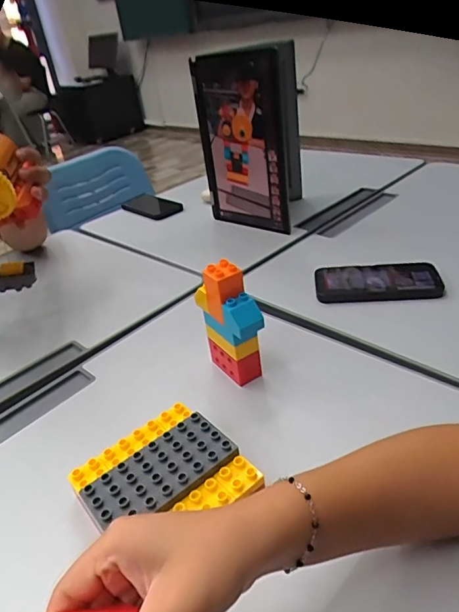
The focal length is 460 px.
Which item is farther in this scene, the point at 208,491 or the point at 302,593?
the point at 208,491

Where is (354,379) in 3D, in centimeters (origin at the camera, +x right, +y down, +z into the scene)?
(14.0, 8.3, 52.1)

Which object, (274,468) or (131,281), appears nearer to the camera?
(274,468)

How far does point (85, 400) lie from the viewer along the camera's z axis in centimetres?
55.5

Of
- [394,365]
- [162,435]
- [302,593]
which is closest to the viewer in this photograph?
[302,593]

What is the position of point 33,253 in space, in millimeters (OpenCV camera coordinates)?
(-406, -108, 959)

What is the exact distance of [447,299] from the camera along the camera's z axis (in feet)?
2.012

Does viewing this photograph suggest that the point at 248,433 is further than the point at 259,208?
No

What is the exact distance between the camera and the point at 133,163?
4.852 ft

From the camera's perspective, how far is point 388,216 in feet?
2.503

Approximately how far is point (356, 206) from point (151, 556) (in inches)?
28.91

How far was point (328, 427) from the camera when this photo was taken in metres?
0.493

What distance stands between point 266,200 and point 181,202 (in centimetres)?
29.0

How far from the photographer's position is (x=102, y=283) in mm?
792

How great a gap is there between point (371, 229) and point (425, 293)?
8.26 inches

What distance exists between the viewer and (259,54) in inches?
27.62

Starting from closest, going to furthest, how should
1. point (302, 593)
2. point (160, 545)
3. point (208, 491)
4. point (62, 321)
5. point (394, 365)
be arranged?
point (160, 545)
point (302, 593)
point (208, 491)
point (394, 365)
point (62, 321)

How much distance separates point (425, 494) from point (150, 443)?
0.234 meters

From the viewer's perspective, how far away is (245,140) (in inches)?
32.26

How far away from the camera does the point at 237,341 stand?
0.494 metres

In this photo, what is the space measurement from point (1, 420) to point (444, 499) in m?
0.475

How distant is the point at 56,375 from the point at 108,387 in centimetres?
8.4

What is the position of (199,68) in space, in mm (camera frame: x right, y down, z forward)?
(-52, -413, 804)
